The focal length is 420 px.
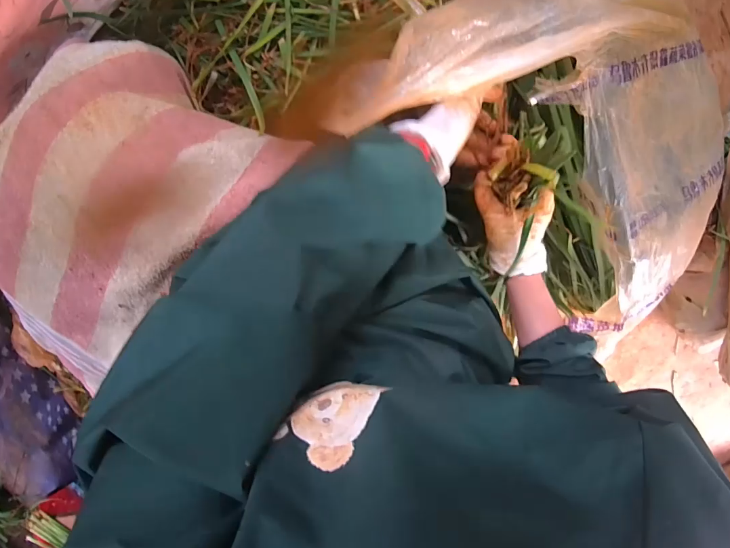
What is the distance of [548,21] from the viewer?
0.206 m

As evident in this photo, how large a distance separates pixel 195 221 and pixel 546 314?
13.63 inches

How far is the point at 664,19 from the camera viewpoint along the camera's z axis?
10.91 inches

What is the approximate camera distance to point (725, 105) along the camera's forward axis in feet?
1.953

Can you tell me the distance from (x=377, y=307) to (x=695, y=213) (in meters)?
0.391

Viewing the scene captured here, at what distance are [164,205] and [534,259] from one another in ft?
1.136

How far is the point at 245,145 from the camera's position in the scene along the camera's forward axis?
0.302m

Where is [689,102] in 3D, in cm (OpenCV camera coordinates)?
(37.0, -19.2, 34.1)

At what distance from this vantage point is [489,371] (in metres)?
0.362

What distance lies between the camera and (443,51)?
179 mm

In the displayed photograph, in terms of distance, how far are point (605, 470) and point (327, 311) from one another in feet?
0.625

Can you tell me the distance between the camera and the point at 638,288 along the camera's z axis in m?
0.394

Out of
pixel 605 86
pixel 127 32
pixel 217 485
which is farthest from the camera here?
pixel 127 32

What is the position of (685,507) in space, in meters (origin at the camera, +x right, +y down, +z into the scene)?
(0.152, 0.129, 0.140)

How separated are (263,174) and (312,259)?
94 millimetres

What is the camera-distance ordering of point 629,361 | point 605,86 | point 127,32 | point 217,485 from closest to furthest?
point 217,485 → point 605,86 → point 127,32 → point 629,361

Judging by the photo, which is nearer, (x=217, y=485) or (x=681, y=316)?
(x=217, y=485)

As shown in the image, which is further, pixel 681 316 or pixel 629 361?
pixel 629 361

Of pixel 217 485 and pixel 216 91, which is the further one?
pixel 216 91

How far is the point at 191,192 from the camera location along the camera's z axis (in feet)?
0.866

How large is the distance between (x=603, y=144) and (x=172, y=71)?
0.429 m

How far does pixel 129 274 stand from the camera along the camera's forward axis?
0.900 feet

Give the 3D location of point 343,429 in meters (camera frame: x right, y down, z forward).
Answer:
(-0.014, 0.082, 0.208)
